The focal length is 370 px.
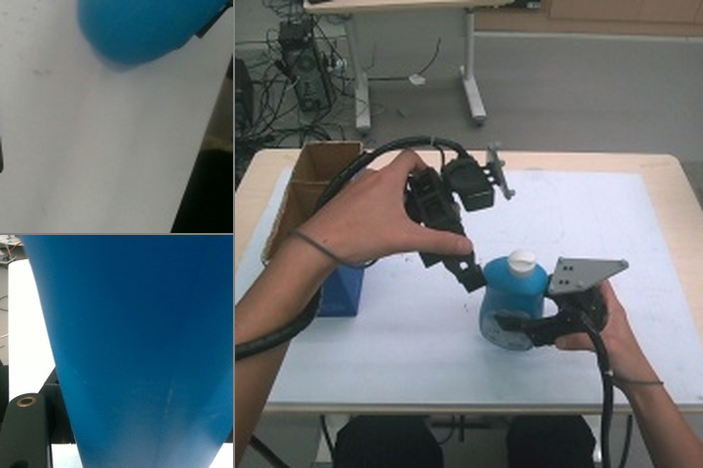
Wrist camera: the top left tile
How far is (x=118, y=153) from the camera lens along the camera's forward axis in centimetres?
34.4

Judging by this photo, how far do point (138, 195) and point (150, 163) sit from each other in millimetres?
32

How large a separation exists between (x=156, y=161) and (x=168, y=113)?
0.156 ft

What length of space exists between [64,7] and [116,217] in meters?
0.20

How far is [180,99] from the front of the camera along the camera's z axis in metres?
0.34

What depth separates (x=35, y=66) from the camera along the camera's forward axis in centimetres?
33.2

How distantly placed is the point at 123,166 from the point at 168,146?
1.84 inches

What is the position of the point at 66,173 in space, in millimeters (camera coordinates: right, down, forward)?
(-46, 52, 342)

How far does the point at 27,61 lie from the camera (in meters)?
0.33

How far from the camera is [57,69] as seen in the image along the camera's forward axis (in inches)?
13.10

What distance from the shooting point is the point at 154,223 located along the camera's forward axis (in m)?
0.36

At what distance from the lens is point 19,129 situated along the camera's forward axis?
0.34 m

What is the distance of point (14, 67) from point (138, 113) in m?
0.12

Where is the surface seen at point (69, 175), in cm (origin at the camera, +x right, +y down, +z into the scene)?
(-4.3, 5.3, 34.3)

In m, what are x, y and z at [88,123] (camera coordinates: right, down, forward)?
(-0.026, 0.006, 0.339)

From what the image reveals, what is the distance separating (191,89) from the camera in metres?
0.34

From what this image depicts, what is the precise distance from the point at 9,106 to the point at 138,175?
136 mm

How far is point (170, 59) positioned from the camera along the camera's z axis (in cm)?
33.9
